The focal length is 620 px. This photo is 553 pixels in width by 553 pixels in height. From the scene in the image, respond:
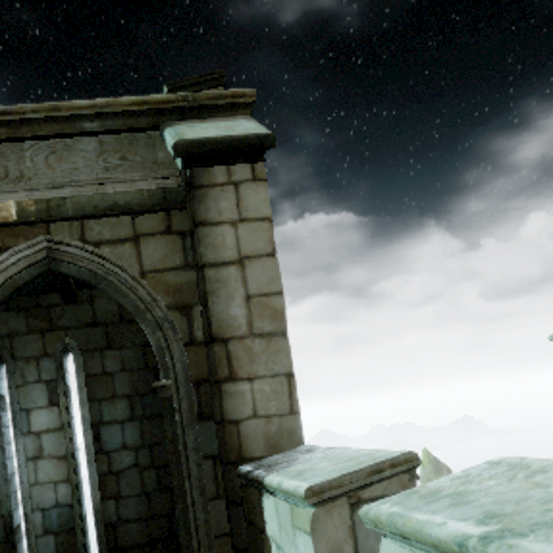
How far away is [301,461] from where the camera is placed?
4336mm

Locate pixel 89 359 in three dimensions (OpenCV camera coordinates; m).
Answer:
(-2.71, 1.20, 8.55)

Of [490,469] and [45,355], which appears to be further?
[45,355]

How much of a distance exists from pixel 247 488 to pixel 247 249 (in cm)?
212

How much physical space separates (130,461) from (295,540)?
17.8 feet

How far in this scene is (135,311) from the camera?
5.71 metres

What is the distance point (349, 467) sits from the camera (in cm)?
348

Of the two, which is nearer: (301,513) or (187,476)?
(301,513)

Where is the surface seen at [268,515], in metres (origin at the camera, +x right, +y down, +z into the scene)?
(-0.06, 1.68, 4.14)

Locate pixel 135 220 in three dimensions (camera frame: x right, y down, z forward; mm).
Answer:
(-1352, -498, 5877)

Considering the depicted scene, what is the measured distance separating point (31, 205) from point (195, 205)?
150 cm

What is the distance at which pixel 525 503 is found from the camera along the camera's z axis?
1.89m

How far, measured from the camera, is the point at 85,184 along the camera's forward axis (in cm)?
590

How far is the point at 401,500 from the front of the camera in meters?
2.37

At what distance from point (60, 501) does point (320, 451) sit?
16.8 feet

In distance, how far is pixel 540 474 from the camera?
2.17 meters

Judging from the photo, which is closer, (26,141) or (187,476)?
(187,476)

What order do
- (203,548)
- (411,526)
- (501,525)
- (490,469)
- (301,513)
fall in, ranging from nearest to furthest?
(501,525)
(411,526)
(490,469)
(301,513)
(203,548)

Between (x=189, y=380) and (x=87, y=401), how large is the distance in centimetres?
355

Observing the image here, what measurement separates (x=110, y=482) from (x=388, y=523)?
6.89 meters

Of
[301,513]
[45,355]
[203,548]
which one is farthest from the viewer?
[45,355]

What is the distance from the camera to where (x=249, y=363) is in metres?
5.41

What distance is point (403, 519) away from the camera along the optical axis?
2108mm
